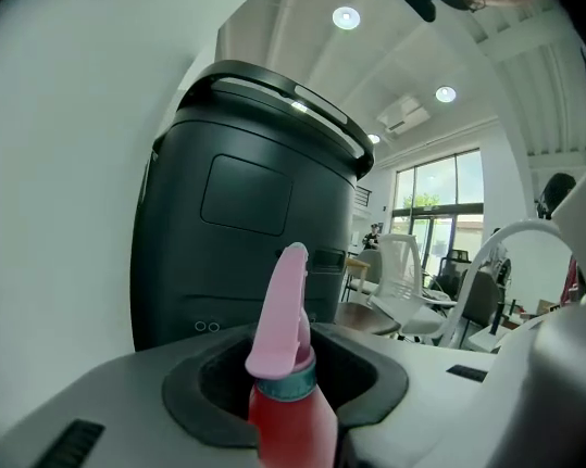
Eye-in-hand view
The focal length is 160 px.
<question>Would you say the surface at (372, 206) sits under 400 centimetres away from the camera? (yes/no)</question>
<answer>no</answer>
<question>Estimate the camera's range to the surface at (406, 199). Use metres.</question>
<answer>~5.657 metres</answer>
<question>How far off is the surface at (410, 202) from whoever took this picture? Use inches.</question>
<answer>~215.2 inches</answer>
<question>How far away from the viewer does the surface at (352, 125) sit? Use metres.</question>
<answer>~0.326 metres</answer>
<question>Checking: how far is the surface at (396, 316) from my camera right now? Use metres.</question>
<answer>~0.780 metres</answer>
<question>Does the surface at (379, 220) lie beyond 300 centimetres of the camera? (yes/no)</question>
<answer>yes</answer>
